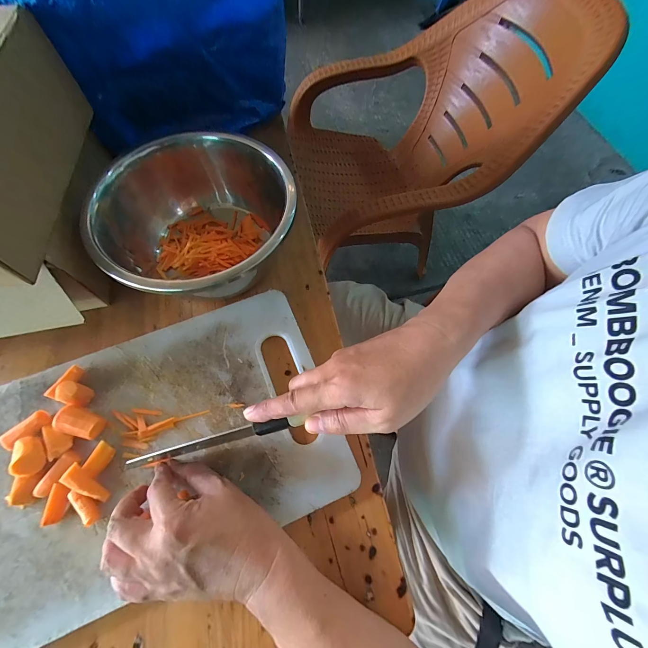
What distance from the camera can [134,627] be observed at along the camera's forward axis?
26.6cm

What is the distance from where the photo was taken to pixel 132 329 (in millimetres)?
383

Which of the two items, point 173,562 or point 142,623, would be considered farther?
point 142,623

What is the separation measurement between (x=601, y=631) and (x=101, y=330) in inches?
20.42

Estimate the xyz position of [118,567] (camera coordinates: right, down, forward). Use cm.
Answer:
(-16.0, 19.0, 23.3)

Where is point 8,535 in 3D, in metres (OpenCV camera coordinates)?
(-0.298, 0.200, 0.282)

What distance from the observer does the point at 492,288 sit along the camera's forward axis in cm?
29.0

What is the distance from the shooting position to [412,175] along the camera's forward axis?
0.959 metres

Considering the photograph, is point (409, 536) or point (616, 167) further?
point (616, 167)

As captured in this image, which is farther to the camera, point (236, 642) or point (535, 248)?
point (535, 248)

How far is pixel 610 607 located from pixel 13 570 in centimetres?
46.0

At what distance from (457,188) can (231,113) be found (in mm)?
473

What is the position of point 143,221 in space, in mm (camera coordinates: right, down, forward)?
(-268, -152, 443)

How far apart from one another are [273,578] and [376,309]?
1.461ft

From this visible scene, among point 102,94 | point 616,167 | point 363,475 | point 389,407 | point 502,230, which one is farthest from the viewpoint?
point 616,167

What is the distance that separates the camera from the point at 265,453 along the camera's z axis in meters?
0.312

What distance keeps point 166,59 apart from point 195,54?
0.037 meters

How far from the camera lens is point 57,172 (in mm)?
357

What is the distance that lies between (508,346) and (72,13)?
0.567 metres

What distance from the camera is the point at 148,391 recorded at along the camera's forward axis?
336mm

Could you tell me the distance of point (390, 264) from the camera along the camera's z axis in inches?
44.55

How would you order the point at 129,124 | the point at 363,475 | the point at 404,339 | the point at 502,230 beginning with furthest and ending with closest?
1. the point at 502,230
2. the point at 129,124
3. the point at 363,475
4. the point at 404,339

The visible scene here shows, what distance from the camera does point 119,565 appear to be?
0.767ft
